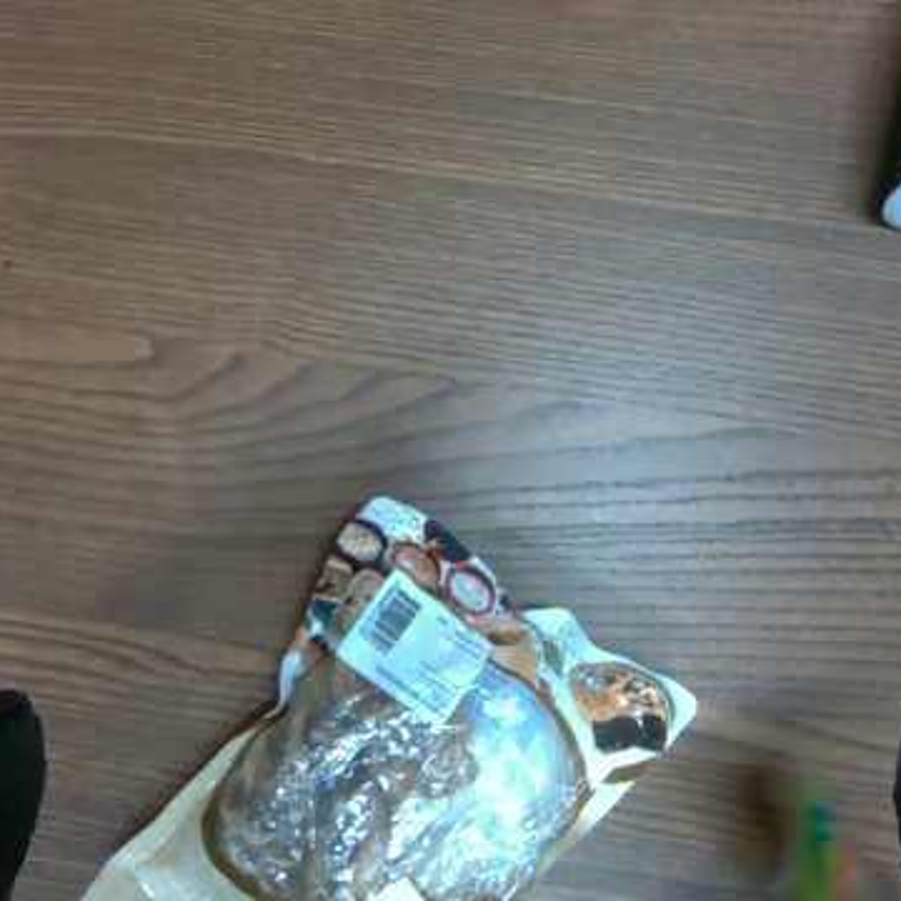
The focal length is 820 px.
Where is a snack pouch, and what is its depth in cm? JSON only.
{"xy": [459, 737], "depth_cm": 30.2}
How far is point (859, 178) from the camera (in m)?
0.362
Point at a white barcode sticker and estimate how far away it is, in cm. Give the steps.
Position in the image: (409, 646)
Edge pixels: (365, 612), (468, 688)
Size in pixels = √((468 − 365)² + (688 − 612)²) = 128 px
Actual size ≈ 4.8 cm
Distance from the camera = focal length × actual size / size in pixels = 820 × 4.8 / 128 = 30.8 cm
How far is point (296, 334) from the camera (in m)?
0.352
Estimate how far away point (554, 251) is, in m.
0.357
